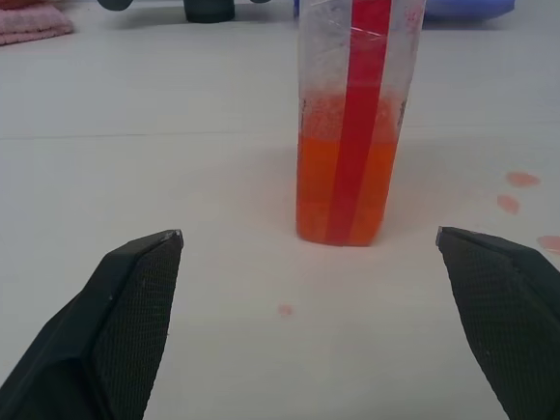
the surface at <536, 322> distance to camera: 6.5 centimetres
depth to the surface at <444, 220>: 19.5 centimetres
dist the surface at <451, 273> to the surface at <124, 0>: 47.4 centimetres
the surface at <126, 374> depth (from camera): 6.6 centimetres
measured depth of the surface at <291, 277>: 16.9 centimetres
